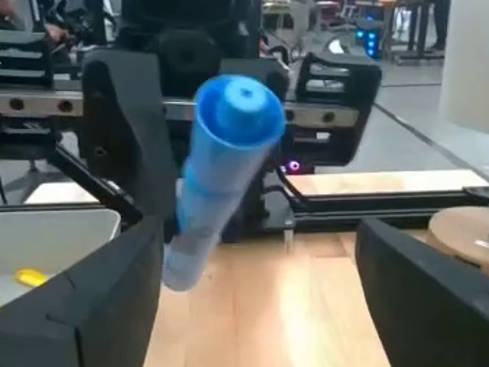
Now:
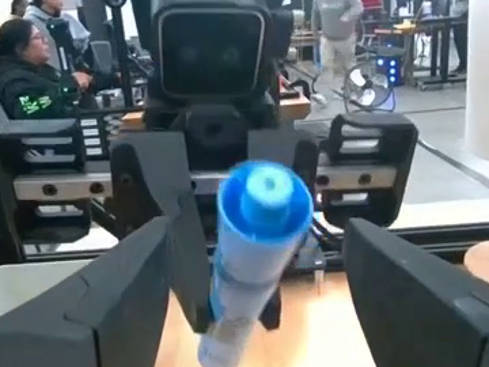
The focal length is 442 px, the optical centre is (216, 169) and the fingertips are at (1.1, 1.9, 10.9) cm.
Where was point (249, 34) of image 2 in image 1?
out of view
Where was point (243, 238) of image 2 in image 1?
[217, 141]
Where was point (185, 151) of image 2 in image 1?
[158, 74]
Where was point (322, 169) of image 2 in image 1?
[289, 104]
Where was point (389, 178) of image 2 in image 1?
[351, 118]
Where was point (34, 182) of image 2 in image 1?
[1, 95]
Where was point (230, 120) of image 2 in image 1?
[204, 46]
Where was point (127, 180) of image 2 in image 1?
[98, 98]
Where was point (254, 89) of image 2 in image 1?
[230, 17]
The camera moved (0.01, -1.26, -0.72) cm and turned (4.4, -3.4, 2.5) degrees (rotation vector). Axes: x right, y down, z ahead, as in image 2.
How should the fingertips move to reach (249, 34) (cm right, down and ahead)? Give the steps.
Match in image 1: out of view, so can't triangulate
Depth ≈ 19.7 cm
Right of the camera = (x - centre x) · depth / focal length = (249 - 216) · 19.7 / 442 = 1.5 cm
Down from the camera = (y - centre y) · depth / focal length = (34 - 169) · 19.7 / 442 = -6.0 cm
Offset = (right, down, depth) - fingertips = (1.5, -6.0, 19.7) - (1.1, 1.9, 10.9) = (0.4, -7.9, 8.8) cm
Would closing now pinch that exact spot? no
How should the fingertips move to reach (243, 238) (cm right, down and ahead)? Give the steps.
Match in image 1: (217, 141)
Lens distortion: small
Corrected for the turn = (217, 141) rotated by (-4.4, 3.4, -2.5) degrees = (243, 174)
Disparity in y = 174 - 238 = -64 px
Pixels from centre = 174 - 169 = 5 px
Depth = (focal length · move down - pixels from centre · move ahead) / disparity = (442 · (-1.26) - 5 · (-0.72)) / (-64) = (-556.92 - (-3.6)) / (-64) = -553.32 / (-64) = 8.6 cm
Right of the camera = (x - centre x) · depth / focal length = (243 - 216) · 8.6 / 442 = 0.5 cm
Down from the camera = (y - centre y) · depth / focal length = (238 - 169) · 8.6 / 442 = 1.3 cm
Offset = (right, down, depth) - fingertips = (0.5, 1.3, 8.6) - (1.1, 1.9, 10.9) = (-0.6, -0.6, -2.3) cm
Would closing now pinch that exact spot? maybe
